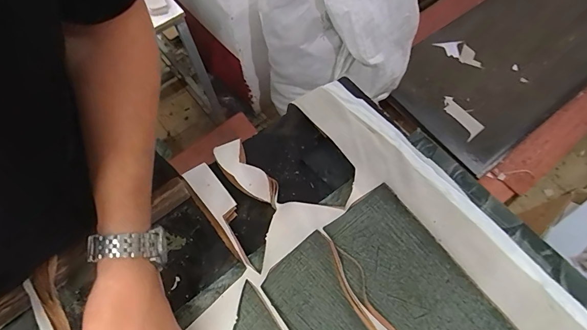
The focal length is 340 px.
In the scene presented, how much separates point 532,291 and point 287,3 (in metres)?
0.917

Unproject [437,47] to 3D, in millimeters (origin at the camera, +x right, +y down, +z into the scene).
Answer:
(718, -582, 1692)

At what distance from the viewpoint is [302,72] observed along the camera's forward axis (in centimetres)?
122.0

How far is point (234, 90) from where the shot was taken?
1687mm

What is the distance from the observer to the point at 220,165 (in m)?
0.453

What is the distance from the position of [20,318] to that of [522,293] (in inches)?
21.35

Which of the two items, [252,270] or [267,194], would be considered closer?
[252,270]

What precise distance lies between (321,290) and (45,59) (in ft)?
1.221

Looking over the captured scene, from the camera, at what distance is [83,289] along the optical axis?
0.405 meters

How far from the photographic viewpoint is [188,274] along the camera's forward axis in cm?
40.8

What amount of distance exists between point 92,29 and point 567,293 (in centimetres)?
53.5

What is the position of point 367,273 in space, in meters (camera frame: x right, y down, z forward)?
(0.081, 0.118, 0.377)

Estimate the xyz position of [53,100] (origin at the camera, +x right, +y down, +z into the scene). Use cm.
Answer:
(-25.3, -6.9, 36.9)

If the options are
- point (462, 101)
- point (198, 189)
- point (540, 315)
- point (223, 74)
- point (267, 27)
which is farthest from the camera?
point (223, 74)

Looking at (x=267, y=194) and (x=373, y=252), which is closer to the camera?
(x=373, y=252)

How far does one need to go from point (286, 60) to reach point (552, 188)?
1.296 metres

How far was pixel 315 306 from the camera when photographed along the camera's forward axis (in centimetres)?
36.5

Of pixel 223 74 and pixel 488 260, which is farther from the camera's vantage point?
pixel 223 74

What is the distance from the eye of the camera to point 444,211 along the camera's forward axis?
1.270ft

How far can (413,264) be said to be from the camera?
376mm

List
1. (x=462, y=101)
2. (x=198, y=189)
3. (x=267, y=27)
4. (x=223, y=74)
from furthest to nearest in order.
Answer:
(x=223, y=74) > (x=462, y=101) > (x=267, y=27) > (x=198, y=189)

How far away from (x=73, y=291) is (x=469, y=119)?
4.868 ft

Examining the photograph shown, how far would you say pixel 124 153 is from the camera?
308 millimetres
